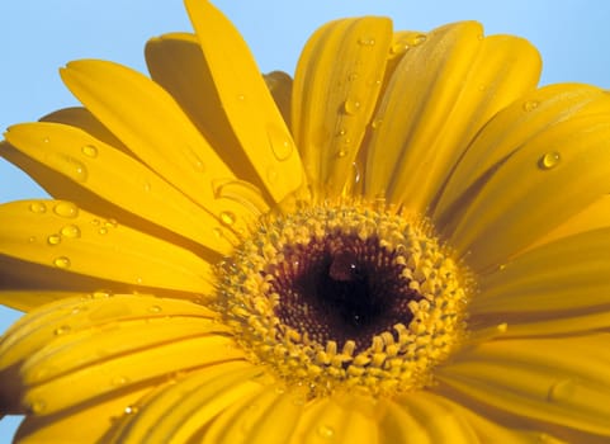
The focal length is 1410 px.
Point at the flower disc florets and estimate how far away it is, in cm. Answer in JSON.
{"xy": [346, 300], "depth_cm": 18.3}
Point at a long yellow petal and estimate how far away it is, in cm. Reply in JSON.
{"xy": [118, 182], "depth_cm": 17.6}
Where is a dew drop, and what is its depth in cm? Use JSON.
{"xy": [69, 166], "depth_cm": 17.3}
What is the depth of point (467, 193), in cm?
18.4
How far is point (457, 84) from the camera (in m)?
0.183
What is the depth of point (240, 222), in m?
0.193
